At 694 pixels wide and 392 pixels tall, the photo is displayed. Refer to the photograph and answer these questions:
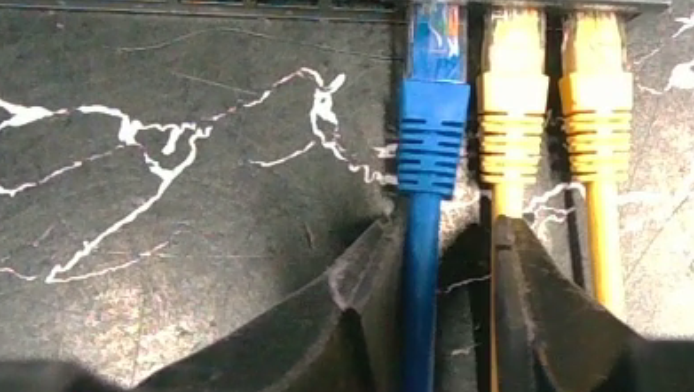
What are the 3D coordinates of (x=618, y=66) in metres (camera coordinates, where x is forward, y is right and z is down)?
(0.146, 0.054, -0.026)

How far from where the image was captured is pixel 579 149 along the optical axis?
150 mm

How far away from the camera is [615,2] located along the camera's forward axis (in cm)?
13.9

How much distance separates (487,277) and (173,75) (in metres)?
0.076

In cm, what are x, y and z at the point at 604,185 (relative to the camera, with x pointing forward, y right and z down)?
(14.9, 5.2, -0.2)

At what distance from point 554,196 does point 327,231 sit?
0.048 metres

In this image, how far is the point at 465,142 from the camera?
6.36 inches

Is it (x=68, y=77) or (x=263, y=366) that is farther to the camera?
(x=68, y=77)

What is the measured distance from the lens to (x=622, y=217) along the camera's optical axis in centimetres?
16.1

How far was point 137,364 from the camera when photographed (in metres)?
0.161

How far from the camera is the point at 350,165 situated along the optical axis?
16.2 cm

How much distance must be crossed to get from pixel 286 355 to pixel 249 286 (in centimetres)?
7.8

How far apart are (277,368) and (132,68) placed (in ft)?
0.328

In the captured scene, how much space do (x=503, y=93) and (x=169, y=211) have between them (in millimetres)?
70

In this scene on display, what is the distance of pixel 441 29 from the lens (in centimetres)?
14.6

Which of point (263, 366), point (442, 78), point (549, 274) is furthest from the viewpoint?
point (442, 78)

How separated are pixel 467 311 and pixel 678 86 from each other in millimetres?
69

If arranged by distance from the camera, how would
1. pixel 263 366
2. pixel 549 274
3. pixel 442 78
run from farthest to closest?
pixel 442 78 > pixel 549 274 > pixel 263 366

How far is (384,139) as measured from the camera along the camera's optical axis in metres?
0.162

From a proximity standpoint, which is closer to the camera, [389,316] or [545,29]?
[389,316]

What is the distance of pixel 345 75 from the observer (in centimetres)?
16.3

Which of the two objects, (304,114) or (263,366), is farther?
(304,114)

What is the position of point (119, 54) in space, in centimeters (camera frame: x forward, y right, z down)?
(16.3, -4.5, -2.9)
